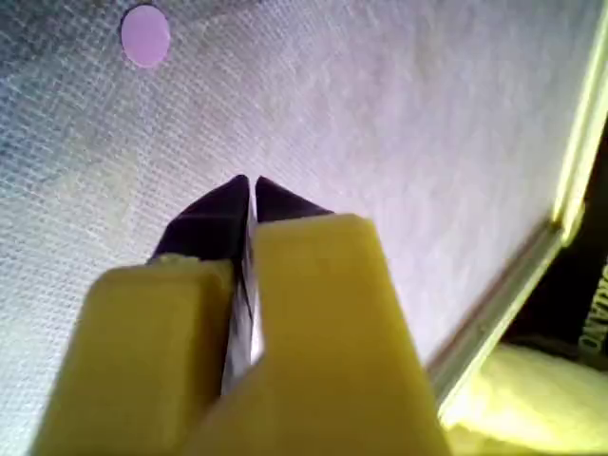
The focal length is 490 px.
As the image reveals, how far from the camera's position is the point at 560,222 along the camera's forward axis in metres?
0.512

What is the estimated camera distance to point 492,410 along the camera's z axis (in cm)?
53.6

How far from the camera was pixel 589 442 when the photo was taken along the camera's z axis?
1.641 ft

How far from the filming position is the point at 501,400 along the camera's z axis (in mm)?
533
